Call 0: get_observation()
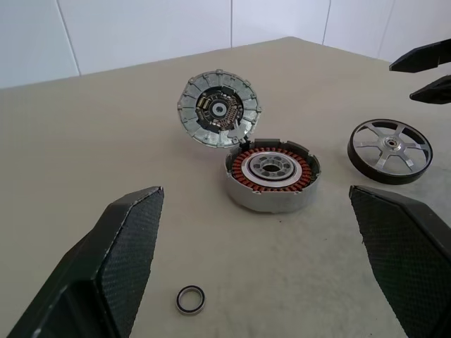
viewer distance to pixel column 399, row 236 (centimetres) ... 7.4
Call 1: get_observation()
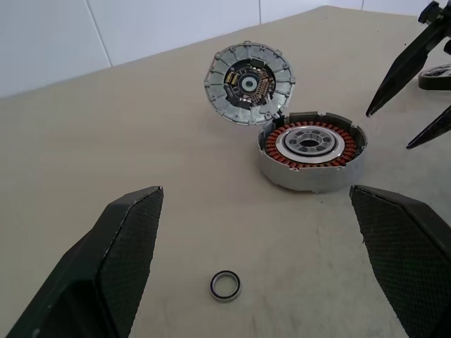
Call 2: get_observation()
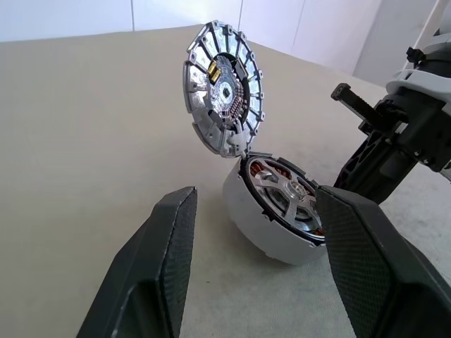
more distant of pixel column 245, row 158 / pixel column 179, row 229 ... pixel column 245, row 158
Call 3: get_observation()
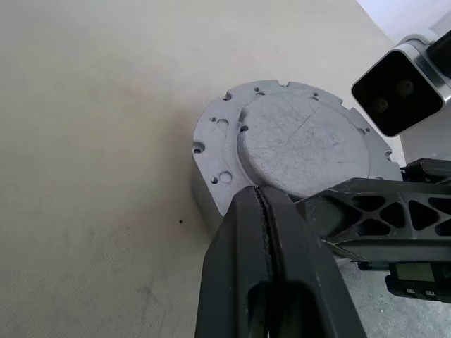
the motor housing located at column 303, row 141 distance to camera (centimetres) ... 12.2
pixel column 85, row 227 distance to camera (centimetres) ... 10.5
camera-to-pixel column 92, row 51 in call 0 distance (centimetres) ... 53.7
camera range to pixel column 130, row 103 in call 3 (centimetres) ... 14.6
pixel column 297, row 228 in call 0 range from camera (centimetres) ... 23.7
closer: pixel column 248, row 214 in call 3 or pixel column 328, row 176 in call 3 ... pixel column 248, row 214 in call 3
